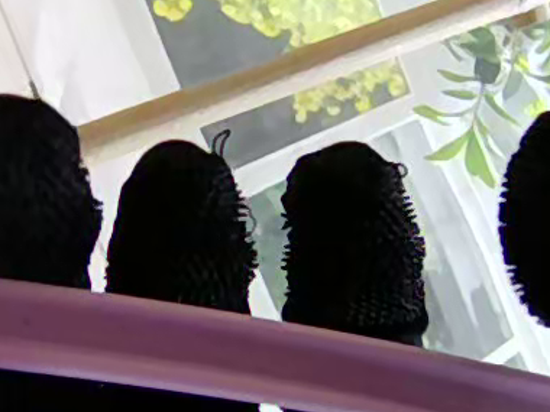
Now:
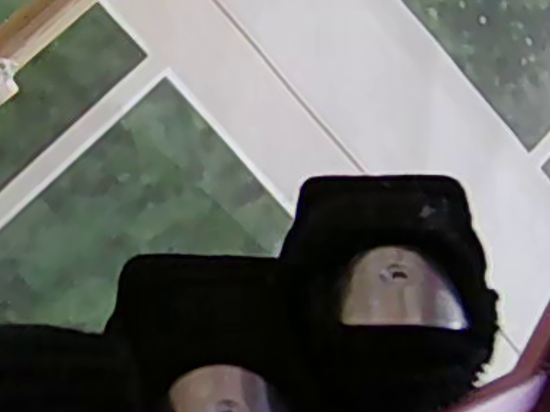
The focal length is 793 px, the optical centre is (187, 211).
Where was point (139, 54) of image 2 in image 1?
hidden
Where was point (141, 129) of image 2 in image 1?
out of view
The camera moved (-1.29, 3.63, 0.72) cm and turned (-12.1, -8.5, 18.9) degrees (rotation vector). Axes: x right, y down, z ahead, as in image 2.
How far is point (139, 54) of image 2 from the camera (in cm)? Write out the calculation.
Same point in image 1: hidden, so can't triangulate
Depth ≈ 40.1 cm
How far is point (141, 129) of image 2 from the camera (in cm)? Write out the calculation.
Same point in image 1: out of view, so can't triangulate
Depth ≈ 40.5 cm
